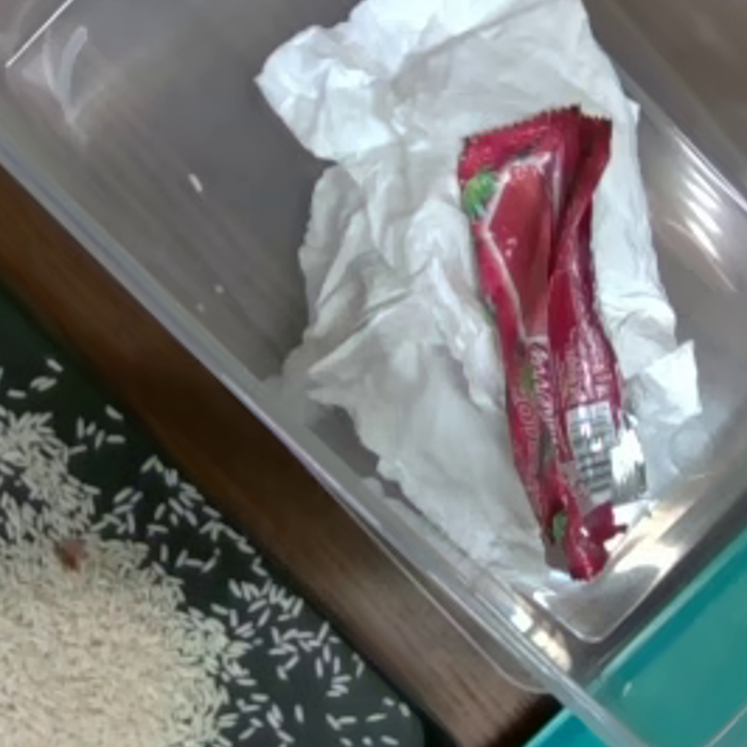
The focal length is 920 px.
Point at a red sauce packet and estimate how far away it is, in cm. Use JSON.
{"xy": [532, 164], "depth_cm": 27.3}
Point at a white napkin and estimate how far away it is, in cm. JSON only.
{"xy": [464, 51], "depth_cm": 28.9}
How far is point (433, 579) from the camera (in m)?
0.299
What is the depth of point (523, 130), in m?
0.272
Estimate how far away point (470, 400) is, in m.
0.279
